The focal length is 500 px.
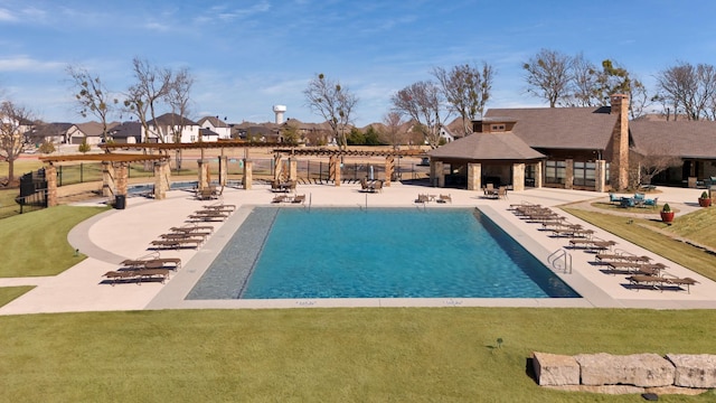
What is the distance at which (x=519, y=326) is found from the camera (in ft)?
38.5

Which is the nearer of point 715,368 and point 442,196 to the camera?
point 715,368

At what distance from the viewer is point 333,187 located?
42.1 m

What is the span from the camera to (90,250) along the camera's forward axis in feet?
64.6

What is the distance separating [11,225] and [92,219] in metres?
3.69

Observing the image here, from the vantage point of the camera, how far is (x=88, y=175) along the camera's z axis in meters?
47.8

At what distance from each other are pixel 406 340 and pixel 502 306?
3.69 metres

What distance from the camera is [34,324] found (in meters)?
11.8

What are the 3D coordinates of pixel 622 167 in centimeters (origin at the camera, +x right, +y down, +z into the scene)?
(2104, -271, 3975)

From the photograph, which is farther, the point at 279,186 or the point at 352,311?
the point at 279,186

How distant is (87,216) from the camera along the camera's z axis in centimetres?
2705

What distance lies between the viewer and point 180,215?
1088 inches

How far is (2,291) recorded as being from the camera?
14.4 metres

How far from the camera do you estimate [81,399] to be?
8562mm

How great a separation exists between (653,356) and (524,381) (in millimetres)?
2550

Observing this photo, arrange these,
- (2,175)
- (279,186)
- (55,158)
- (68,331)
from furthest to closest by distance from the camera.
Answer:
(2,175) > (279,186) > (55,158) > (68,331)

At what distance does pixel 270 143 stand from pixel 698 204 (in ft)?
109

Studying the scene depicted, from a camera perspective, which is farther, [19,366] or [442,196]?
[442,196]

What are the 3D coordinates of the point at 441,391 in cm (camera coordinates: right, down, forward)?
(148, 337, 888)

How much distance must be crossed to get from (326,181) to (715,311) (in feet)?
120

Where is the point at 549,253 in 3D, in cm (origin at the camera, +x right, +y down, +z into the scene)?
(741, 201, 1930)

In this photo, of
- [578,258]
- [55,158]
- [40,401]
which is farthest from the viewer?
[55,158]

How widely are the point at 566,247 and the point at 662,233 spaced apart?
6759mm
